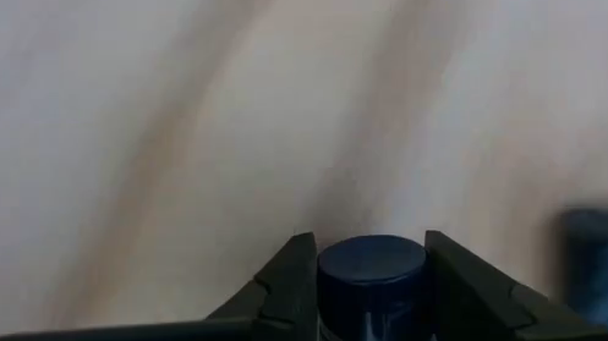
Question: How much further away from here is the spot at (333, 89) than the dark blue tube at (370, 307)?
A: 5.4 centimeters
B: 2.8 centimeters
C: 1.5 centimeters
D: 0.8 centimeters
Answer: B

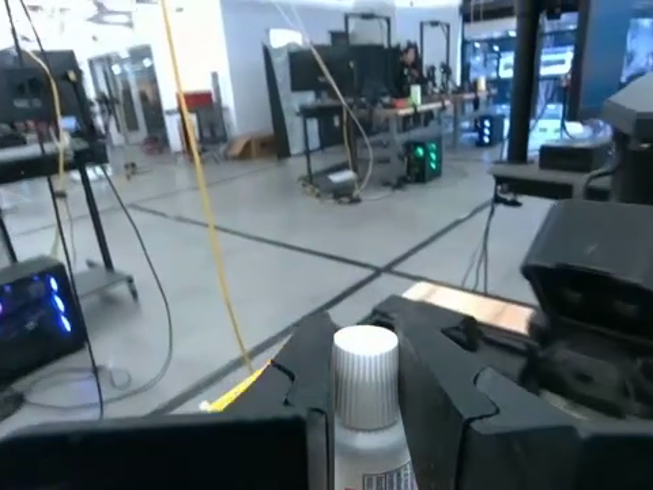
Question: How much further away from here is the spot at (327, 174) than the spot at (65, 150)?
A: 277.0 centimeters
B: 507.9 centimeters
Answer: A

